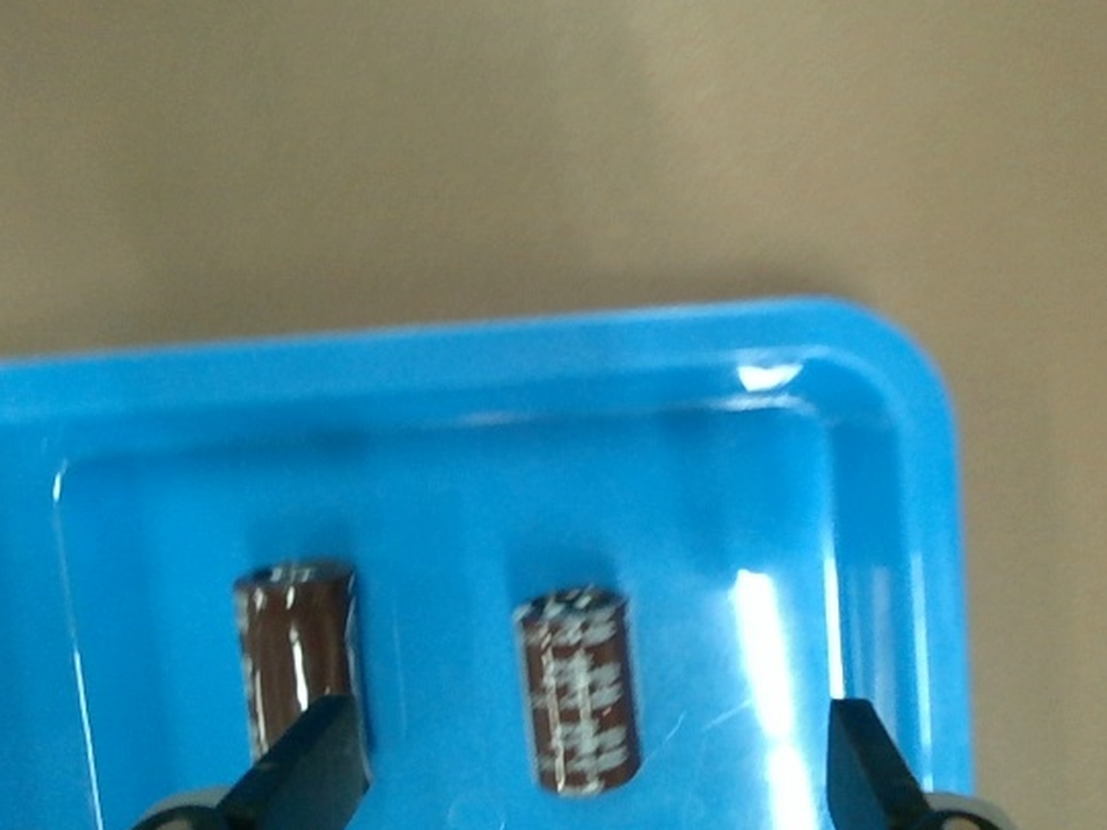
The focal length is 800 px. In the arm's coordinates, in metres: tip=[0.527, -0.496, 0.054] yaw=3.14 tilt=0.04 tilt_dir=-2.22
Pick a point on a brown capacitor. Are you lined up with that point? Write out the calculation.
Brown capacitor: at (579, 691)
Spot straight below the gripper: (600, 680)
Offset right in the image: about -0.005 m
Offset up in the image: about -0.003 m
Image right, in the arm's axes = (cos(yaw), sin(yaw)) = (cos(3.14), sin(3.14)) = (-1.000, 0.002)
Image up, in the arm's axes = (-sin(yaw), cos(yaw)) = (-0.002, -1.000)
Move = offset right * image right + offset up * image up = -0.005 * (-1.000, 0.002) + (-0.003) * (-0.002, -1.000) = (0.005, 0.003) m
New position = tip + move = (0.527, -0.496) + (0.005, 0.003) = (0.532, -0.493) m
Distance to move = sqrt(0.005^2 + 0.003^2) = 0.006 m
Lined up (within 0.02 m)? 0.006 < 0.02, so yes
